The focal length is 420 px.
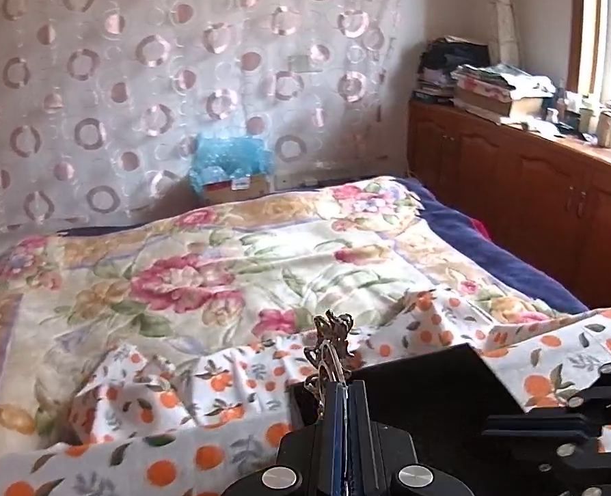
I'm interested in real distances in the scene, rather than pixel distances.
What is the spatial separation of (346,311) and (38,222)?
1.66m

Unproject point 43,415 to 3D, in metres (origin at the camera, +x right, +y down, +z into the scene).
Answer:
(-0.474, 0.279, 0.597)

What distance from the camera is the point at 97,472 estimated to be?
0.24m

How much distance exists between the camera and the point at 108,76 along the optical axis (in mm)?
1612

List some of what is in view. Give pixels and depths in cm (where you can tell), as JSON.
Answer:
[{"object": "box", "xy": [415, 392], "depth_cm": 25.8}, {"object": "floral quilt", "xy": [210, 269], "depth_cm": 104.9}, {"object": "silver hair comb", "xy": [333, 344]}]

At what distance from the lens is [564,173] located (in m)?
1.30

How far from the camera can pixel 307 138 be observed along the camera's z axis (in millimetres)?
2043

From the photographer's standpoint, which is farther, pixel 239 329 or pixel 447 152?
pixel 447 152

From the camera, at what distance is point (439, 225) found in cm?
123.4

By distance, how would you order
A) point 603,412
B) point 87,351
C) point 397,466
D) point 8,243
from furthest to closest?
1. point 8,243
2. point 87,351
3. point 603,412
4. point 397,466

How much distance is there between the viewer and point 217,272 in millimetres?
1032

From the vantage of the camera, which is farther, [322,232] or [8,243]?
[8,243]

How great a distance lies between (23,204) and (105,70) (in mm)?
728

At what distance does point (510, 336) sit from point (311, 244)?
640 mm

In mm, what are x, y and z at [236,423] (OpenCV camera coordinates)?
(-52, 124, 280)

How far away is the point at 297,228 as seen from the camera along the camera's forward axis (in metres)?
1.23

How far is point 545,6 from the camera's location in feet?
5.10

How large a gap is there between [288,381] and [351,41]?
5.776 feet
